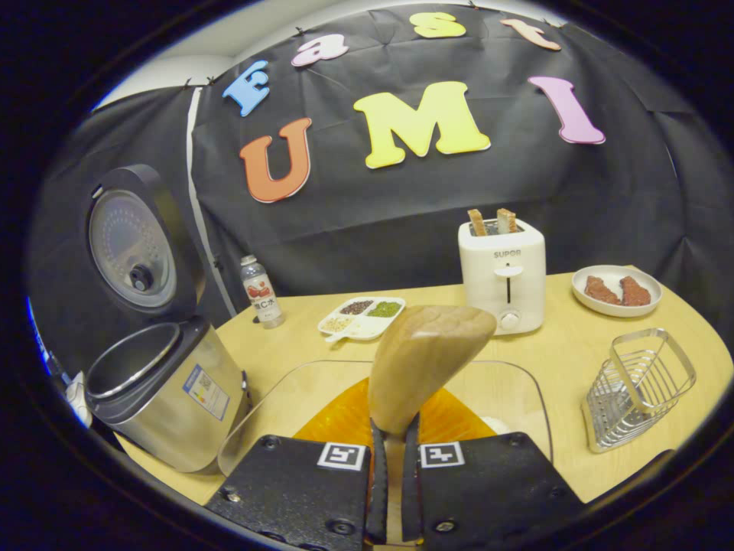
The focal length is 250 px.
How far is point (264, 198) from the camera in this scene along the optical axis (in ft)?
2.46

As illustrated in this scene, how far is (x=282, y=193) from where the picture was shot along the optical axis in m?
0.73

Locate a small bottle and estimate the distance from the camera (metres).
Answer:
(261, 291), 0.533 metres

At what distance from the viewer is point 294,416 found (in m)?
0.26

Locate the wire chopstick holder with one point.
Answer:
(635, 387)

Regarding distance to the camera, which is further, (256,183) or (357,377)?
(256,183)

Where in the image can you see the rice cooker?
(161,394)

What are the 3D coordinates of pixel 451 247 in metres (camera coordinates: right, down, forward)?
(0.228, -0.087, 0.634)

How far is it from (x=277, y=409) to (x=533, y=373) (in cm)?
35.2

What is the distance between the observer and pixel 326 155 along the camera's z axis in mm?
657

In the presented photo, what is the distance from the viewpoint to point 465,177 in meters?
0.56

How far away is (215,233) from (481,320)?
100.9cm

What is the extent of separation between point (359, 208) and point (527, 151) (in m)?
0.52

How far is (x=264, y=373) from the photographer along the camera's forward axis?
379 mm

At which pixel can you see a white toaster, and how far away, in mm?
[501, 275], 291 mm

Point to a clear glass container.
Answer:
(509, 389)

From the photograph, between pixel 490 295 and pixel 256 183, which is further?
pixel 256 183

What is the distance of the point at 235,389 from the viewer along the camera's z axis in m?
0.24

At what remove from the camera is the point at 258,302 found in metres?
0.54

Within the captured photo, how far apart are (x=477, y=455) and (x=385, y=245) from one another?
65.3cm

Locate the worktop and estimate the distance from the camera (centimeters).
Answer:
(570, 360), 23.1 centimeters

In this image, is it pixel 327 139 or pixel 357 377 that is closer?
pixel 357 377

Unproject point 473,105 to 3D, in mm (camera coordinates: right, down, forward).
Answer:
(285, -553, 485)
